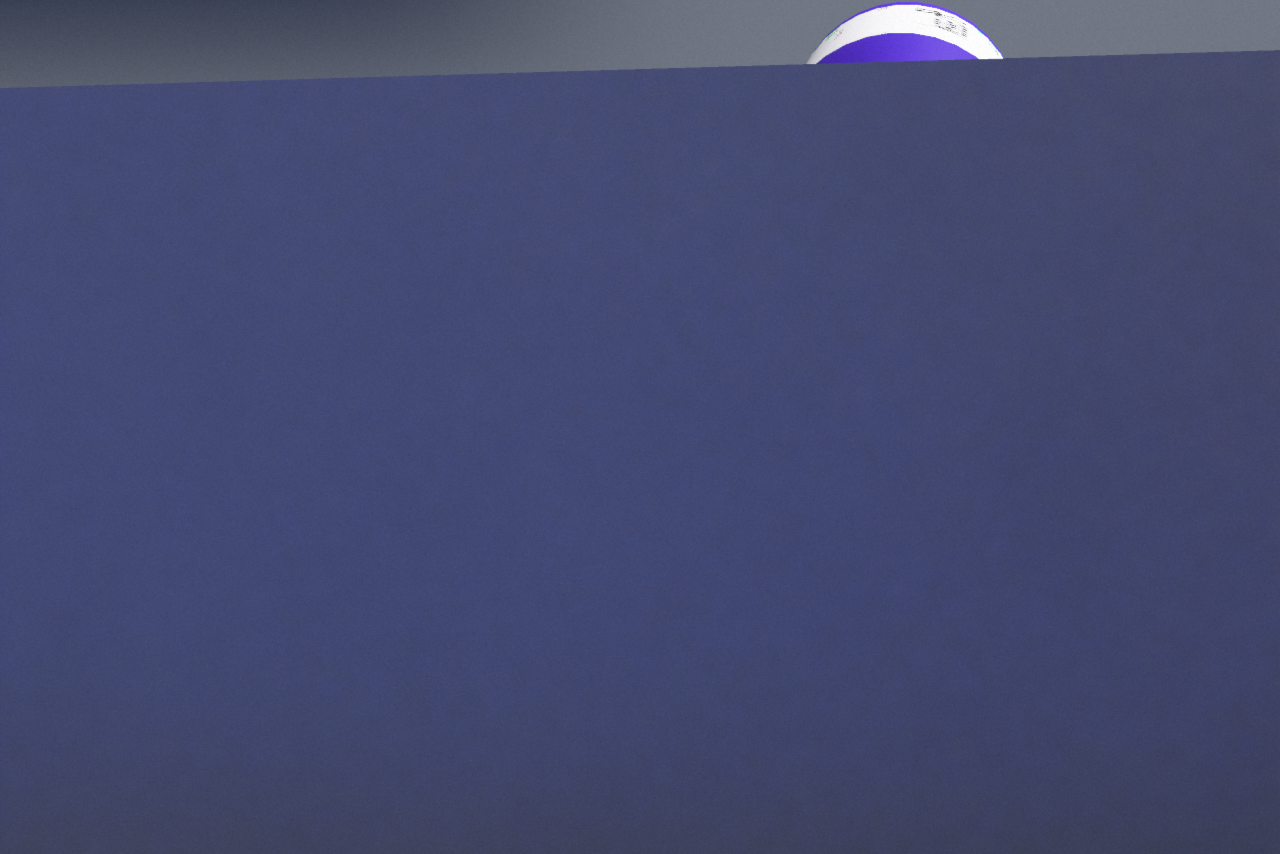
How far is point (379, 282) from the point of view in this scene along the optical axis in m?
0.596

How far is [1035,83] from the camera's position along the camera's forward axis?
57.8 centimetres

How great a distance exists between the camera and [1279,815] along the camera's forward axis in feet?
1.915

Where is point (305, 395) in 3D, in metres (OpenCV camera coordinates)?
(-0.068, -0.006, 0.600)

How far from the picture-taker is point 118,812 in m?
0.612

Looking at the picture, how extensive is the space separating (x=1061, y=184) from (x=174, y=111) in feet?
0.584

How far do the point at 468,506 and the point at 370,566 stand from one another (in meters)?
0.024

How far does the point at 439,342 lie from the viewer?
59.6cm

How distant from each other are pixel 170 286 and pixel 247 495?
0.148 feet

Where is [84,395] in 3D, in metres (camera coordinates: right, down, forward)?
(-0.113, -0.006, 0.605)

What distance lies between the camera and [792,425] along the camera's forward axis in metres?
0.589

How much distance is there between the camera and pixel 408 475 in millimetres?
599

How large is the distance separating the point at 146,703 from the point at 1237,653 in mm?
220

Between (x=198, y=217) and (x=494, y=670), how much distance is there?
10.9 cm

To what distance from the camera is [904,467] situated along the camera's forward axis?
1.925ft

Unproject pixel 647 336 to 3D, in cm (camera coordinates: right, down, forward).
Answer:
(0.1, -1.8, 59.1)

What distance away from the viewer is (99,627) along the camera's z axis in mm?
609

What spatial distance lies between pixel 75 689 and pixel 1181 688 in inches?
8.83
